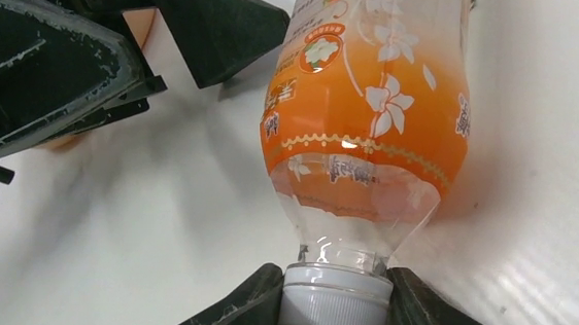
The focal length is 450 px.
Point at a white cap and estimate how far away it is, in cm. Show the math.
Position in the image: (335, 297)
Endpoints: (283, 295), (386, 312)
Size in the image = sqrt((386 - 283)^2 + (312 - 295)^2) = 104 px
Actual size: about 2.8 cm
Distance = focal length * actual size / size in the image = 450 * 2.8 / 104 = 12.1 cm
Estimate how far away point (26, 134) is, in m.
0.166
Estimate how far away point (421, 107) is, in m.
0.115
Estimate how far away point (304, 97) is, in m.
0.116
